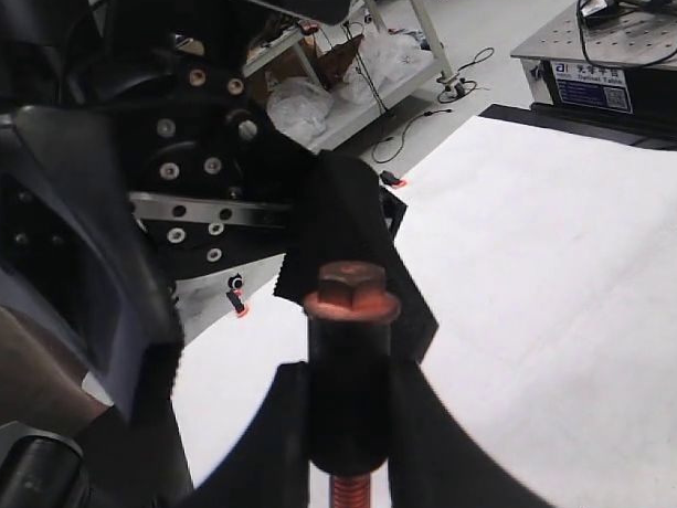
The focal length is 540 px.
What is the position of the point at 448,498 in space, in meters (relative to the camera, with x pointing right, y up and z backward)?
(0.014, -0.032, -0.073)

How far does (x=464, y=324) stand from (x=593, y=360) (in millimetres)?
129

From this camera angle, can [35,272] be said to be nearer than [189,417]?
Yes

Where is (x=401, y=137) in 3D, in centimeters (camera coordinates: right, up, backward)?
(29.3, 54.2, -251.3)

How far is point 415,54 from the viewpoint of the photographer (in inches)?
100.90

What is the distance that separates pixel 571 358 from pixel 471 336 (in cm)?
9.8

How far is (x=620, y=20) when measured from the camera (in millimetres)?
699

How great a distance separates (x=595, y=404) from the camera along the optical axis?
0.422 meters

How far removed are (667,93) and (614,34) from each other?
11.9 cm

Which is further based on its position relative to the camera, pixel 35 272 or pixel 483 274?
pixel 483 274

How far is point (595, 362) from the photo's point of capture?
1.464 ft

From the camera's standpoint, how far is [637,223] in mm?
525

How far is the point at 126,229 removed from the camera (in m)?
0.114

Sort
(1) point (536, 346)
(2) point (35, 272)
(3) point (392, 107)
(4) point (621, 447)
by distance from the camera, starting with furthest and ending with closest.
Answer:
1. (3) point (392, 107)
2. (1) point (536, 346)
3. (4) point (621, 447)
4. (2) point (35, 272)

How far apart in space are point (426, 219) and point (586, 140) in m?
0.211

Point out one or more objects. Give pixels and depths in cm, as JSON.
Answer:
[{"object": "copper bolt", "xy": [350, 290], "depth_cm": 9.9}, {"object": "black sleeve", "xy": [349, 380], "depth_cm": 10.3}]

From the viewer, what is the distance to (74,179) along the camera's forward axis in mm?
117

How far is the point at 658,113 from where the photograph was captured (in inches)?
25.47
